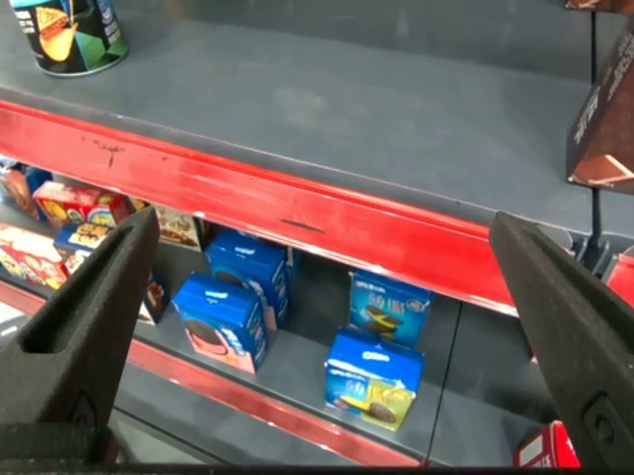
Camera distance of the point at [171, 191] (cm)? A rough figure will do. 27cm
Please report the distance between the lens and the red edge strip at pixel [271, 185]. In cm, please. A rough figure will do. 24cm
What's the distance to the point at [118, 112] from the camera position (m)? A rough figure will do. 0.27m
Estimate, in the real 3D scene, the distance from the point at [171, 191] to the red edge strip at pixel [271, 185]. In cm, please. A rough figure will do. 7cm
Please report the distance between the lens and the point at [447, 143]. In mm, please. 248mm
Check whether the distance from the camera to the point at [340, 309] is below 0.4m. no
